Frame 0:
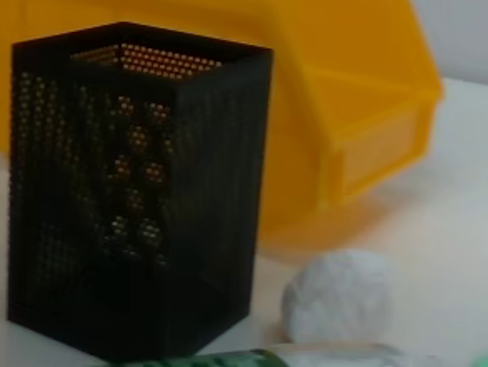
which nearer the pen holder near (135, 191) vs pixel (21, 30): the pen holder near (135, 191)
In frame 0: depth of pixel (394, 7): 54.1 cm
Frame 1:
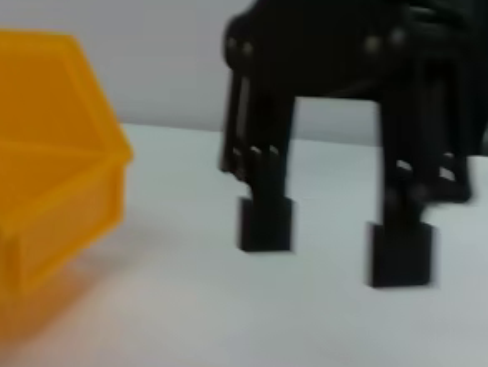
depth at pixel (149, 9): 82.5 cm
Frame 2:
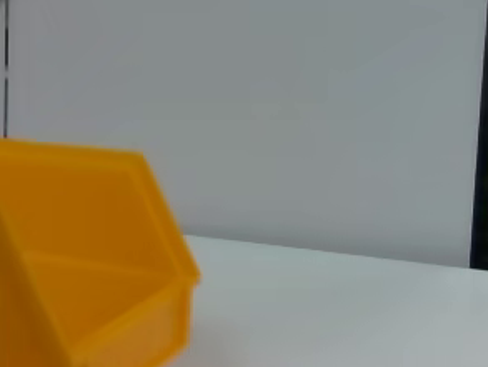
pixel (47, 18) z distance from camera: 84.9 cm
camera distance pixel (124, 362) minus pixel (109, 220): -7.3 cm
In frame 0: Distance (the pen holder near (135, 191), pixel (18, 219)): 5.2 cm
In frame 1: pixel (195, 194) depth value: 65.8 cm
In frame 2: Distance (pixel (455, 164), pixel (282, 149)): 13.3 cm
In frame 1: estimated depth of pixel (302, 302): 49.9 cm
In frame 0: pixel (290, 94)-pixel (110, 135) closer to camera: pixel (110, 135)
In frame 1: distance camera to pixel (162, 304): 48.7 cm
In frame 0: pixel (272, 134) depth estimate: 45.1 cm
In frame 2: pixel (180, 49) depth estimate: 83.1 cm
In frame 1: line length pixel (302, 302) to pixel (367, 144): 34.5 cm
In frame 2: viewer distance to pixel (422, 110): 80.2 cm
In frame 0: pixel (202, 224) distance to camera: 35.7 cm
